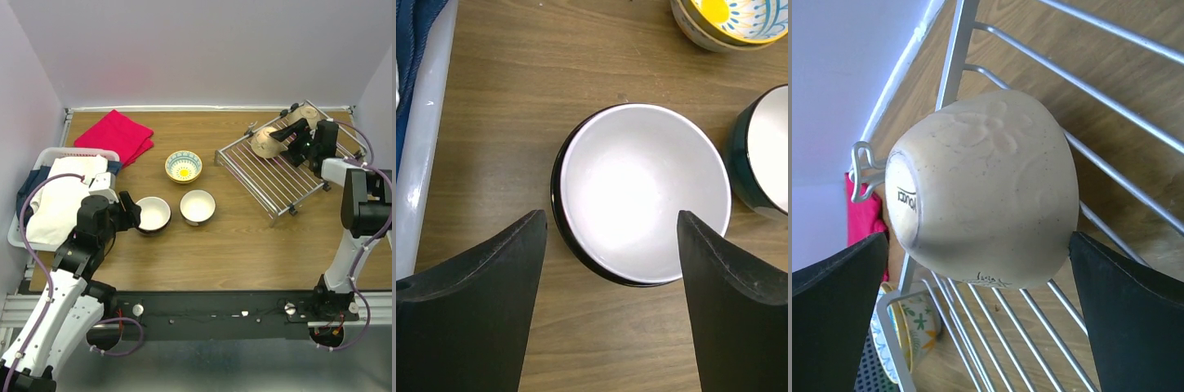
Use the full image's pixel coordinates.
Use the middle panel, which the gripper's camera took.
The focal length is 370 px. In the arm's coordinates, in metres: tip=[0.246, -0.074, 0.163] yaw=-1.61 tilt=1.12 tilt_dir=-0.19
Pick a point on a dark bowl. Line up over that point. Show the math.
Dark bowl: pixel (642, 189)
Going straight down, the gripper lands at: (583, 230)
Gap right in the image ≈ 0.058 m
Gap up in the image ≈ 0.037 m
Image right, in the arm's axes = (cos(yaw), sin(yaw)) = (cos(-1.61), sin(-1.61)) = (-0.039, -0.999)
Image up, in the arm's axes = (-sin(yaw), cos(yaw)) = (0.999, -0.039)
Move = gap right × image right + gap up × image up = 0.058 × (-0.039, -0.999) + 0.037 × (0.999, -0.039) = (0.035, -0.059) m
New position = tip + move = (0.246, -0.074) + (0.035, -0.059) = (0.281, -0.133) m
Distance to move = √(0.035² + (-0.059)²) = 0.069 m
Lined up before the move (within 0.02 m)? 0.069 ≥ 0.02, so no
